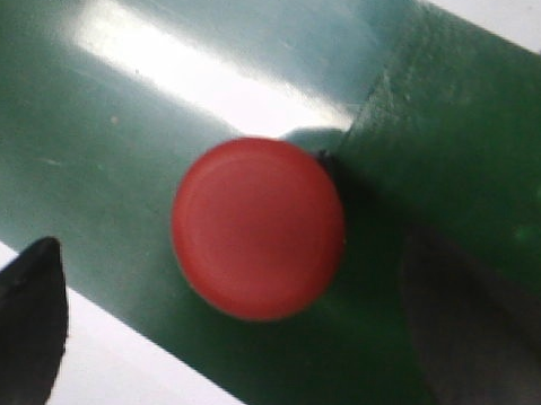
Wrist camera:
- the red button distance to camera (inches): 5.1
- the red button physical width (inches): 1.6
